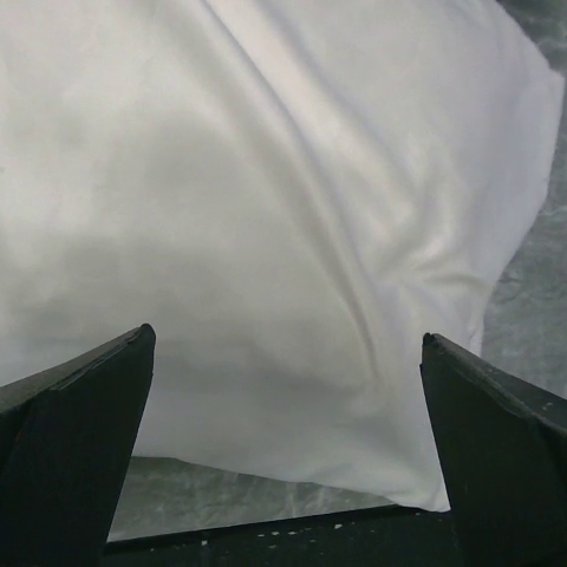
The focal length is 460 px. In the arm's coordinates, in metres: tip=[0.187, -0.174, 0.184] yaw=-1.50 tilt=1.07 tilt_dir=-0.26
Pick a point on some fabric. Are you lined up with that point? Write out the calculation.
Fabric: pixel (298, 186)
Spot straight below the gripper: (159, 334)
Gap right in the image ≈ 0.045 m
Gap up in the image ≈ 0.079 m
Image right, in the arm's axes = (cos(yaw), sin(yaw)) = (cos(-1.50), sin(-1.50)) = (0.071, -0.997)
Image up, in the arm's axes = (-sin(yaw), cos(yaw)) = (0.997, 0.071)
Move = gap right × image right + gap up × image up = 0.045 × (0.071, -0.997) + 0.079 × (0.997, 0.071) = (0.082, -0.039) m
Target = tip + move = (0.187, -0.174) + (0.082, -0.039) = (0.269, -0.213) m
Length of the move = √(0.082² + (-0.039)²) = 0.091 m
Lined up (within 0.02 m)? 0.091 ≥ 0.02, so no
